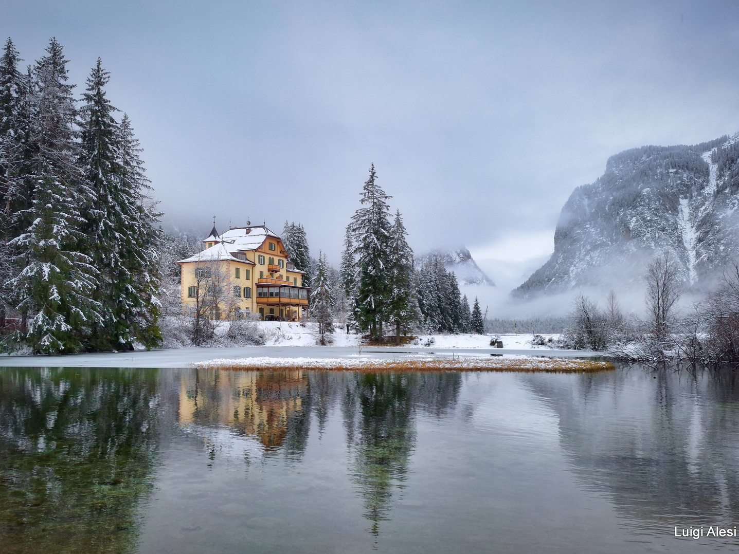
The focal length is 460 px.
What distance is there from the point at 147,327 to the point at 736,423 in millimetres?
37573

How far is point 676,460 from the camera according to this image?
7.98 meters

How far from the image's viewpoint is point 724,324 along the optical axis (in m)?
25.6

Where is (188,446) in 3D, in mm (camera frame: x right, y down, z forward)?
(-3334, 3120, 8517)

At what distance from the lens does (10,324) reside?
1227 inches

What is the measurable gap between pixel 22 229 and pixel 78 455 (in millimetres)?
31044

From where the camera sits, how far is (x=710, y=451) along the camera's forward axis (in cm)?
856

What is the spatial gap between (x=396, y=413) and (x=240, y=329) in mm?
38413

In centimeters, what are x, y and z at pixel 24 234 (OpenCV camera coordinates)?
(-2146, -267, 2870)

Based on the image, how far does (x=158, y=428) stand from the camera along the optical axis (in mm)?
9941

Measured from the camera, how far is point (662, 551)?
4.69 meters

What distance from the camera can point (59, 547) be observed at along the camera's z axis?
458 centimetres

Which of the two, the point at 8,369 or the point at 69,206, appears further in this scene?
the point at 69,206

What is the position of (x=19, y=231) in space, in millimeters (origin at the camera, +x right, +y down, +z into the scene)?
(-24143, -3166, 31758)

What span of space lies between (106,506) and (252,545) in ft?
7.32

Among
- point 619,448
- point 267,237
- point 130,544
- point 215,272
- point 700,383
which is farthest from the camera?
point 267,237

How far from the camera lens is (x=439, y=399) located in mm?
14408

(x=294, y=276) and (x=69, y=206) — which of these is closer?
(x=69, y=206)

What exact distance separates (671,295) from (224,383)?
47.3 meters

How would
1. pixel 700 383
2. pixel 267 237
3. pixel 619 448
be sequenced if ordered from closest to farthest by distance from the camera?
pixel 619 448 < pixel 700 383 < pixel 267 237

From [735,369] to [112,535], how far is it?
31.1 m

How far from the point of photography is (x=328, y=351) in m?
39.1
